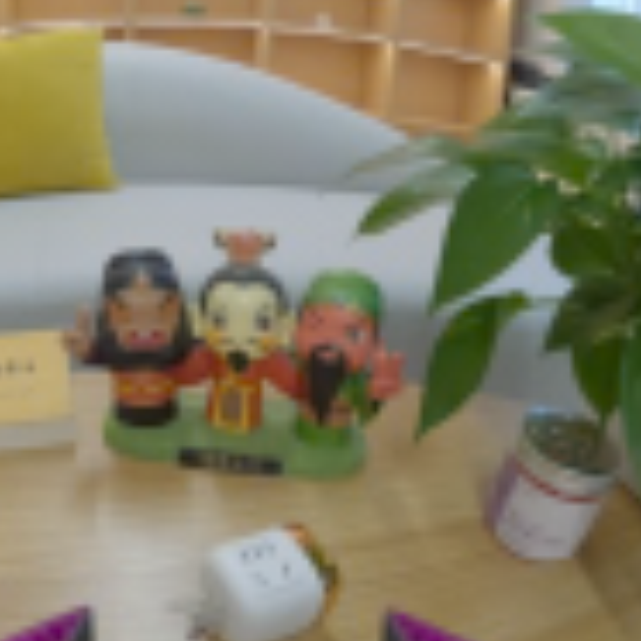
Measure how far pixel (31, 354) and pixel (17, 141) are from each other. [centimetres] 82.9 centimetres
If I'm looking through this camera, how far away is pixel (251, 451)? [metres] 0.374 metres
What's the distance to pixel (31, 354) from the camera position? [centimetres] 41.6 centimetres
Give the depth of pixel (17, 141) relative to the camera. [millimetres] 1047 millimetres
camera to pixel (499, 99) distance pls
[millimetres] 2784 millimetres
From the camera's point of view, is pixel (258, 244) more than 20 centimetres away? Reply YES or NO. YES
